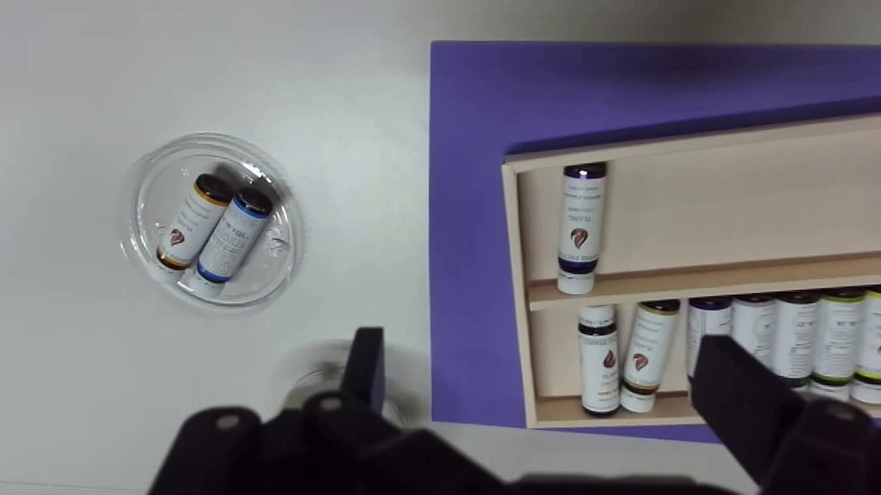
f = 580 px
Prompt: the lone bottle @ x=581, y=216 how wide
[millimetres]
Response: Around 23 millimetres, I'd say.

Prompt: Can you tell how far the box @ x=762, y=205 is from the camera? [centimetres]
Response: It's roughly 33.8 centimetres from the lens.

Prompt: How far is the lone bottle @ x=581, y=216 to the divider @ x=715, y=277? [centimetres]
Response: They're about 9.4 centimetres apart.

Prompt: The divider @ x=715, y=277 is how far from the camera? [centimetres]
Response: About 34.7 centimetres from the camera.

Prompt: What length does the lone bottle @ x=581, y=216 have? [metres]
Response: It's about 0.079 metres long.

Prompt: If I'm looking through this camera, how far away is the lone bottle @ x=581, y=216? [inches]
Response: That's 12.9 inches.

